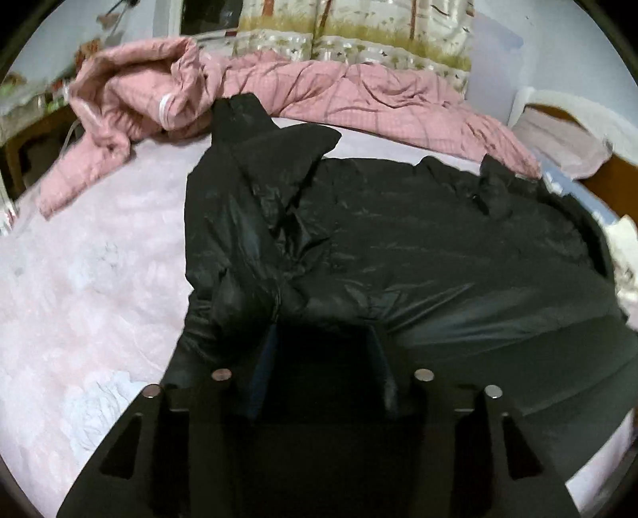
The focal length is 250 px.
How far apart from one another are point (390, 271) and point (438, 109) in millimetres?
647

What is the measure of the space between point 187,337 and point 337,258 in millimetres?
107

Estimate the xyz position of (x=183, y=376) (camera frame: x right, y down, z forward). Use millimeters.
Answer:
(-65, 53, 97)

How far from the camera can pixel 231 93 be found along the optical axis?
0.425m

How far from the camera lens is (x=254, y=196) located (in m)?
0.146

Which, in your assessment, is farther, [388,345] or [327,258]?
[327,258]

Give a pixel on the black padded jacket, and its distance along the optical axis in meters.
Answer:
[398, 247], 0.180 meters

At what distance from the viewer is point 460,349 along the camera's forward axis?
126mm

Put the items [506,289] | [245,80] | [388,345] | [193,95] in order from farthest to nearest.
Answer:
[245,80], [193,95], [506,289], [388,345]

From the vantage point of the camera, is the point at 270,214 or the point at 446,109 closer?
the point at 270,214

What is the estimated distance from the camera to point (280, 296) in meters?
0.128

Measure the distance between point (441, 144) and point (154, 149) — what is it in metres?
0.611

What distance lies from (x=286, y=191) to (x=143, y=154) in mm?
399

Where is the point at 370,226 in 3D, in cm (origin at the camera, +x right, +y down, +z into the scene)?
(4.4, -3.3, 19.9)

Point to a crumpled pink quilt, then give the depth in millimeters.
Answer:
(359, 92), 520 millimeters

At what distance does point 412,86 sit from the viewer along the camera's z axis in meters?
0.585

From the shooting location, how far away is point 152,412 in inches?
1.98

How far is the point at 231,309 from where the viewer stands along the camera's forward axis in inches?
4.17

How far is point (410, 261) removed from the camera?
0.169 meters
